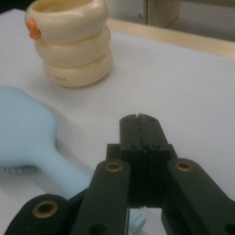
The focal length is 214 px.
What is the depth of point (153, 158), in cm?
7.7
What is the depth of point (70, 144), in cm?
22.8
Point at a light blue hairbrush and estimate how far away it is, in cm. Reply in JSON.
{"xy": [8, 125], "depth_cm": 19.9}
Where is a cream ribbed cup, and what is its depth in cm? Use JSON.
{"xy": [73, 44], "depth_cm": 25.2}
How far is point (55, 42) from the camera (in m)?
0.250
